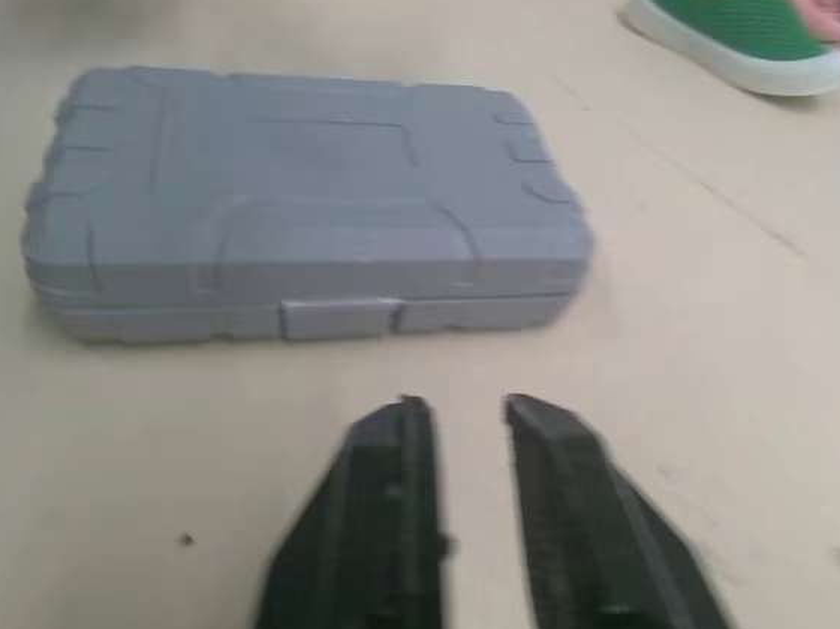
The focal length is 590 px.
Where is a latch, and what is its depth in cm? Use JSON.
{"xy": [342, 316], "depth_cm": 18.8}
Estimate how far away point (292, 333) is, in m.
0.188
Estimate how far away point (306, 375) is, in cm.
18.6
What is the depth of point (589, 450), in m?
0.075
